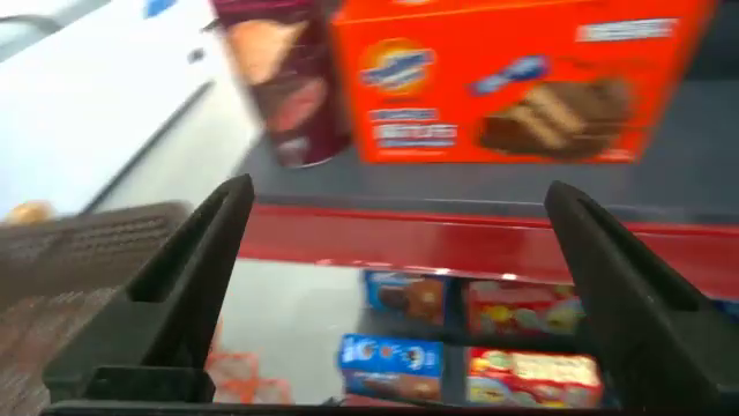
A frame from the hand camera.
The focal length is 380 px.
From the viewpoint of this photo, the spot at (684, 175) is 0.213m away.
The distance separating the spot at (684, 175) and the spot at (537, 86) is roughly 0.101m.
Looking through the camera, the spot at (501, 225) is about 0.218m away.
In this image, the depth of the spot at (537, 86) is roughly 0.201m.
